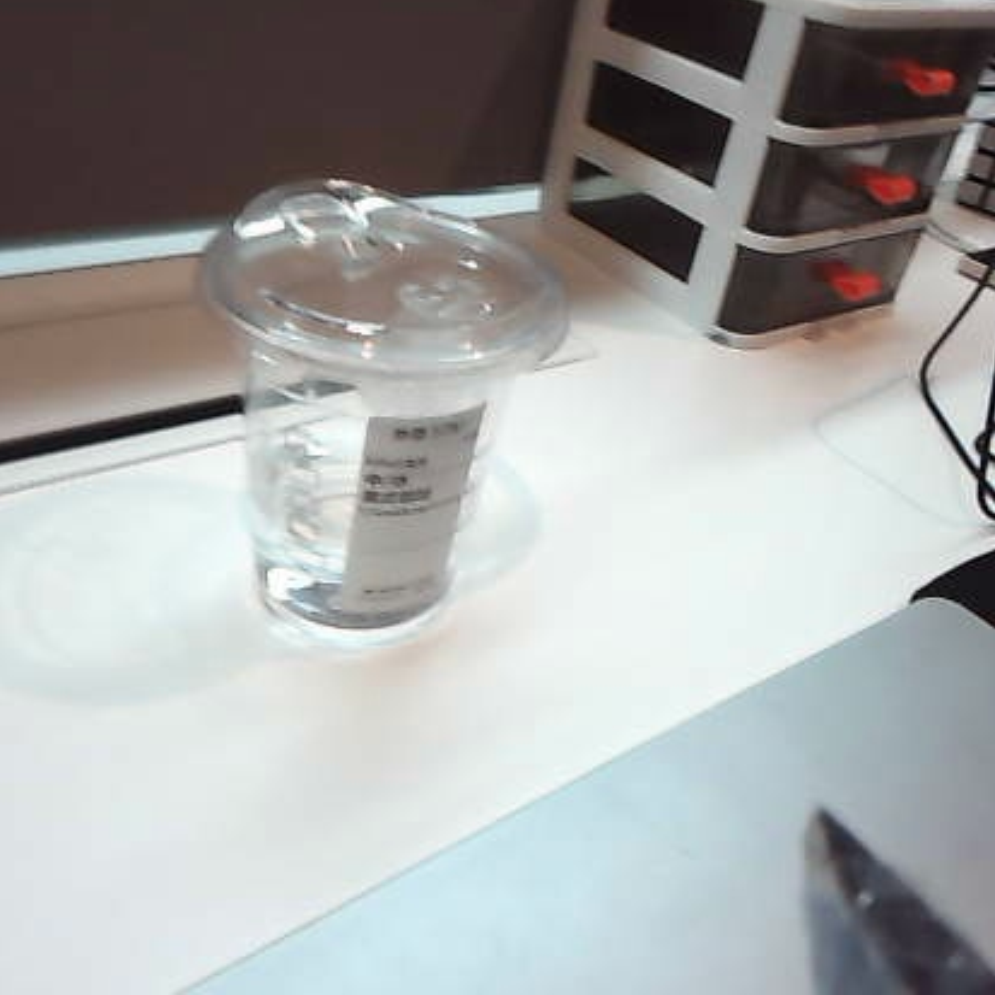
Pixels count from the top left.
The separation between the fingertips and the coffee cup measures 6.9 inches.
